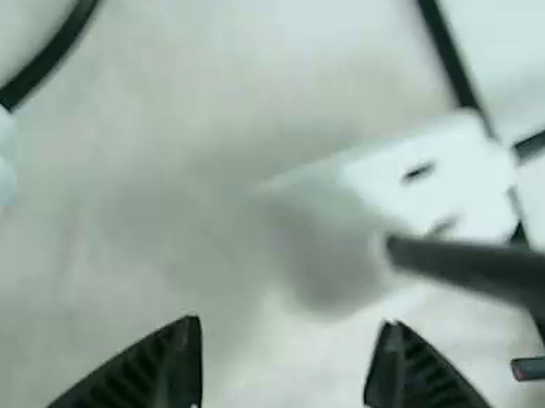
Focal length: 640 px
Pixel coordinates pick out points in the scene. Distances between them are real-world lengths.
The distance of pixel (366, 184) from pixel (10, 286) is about 0.081 m.
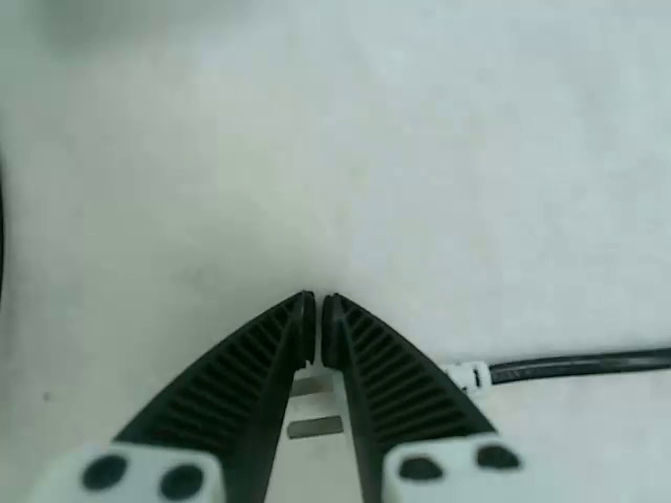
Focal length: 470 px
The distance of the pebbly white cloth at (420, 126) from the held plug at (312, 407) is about 0.081 m.
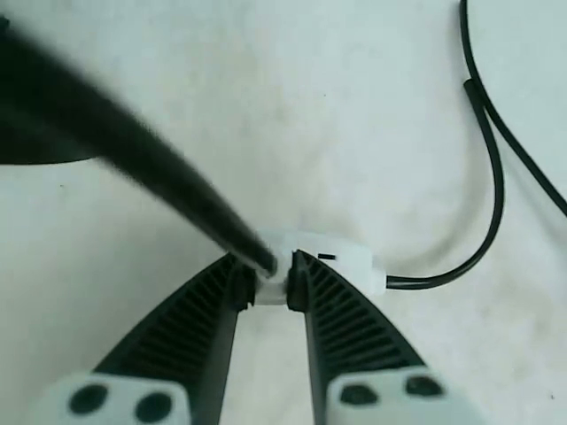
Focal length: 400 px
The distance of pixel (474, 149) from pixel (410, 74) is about 0.046 m.
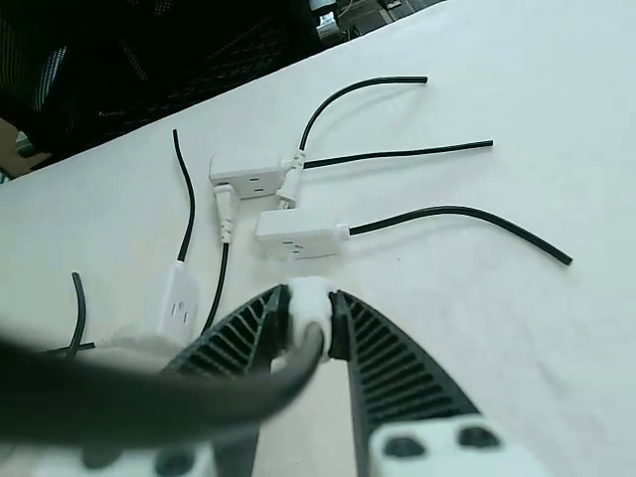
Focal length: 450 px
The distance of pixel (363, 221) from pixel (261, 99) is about 0.157 m.
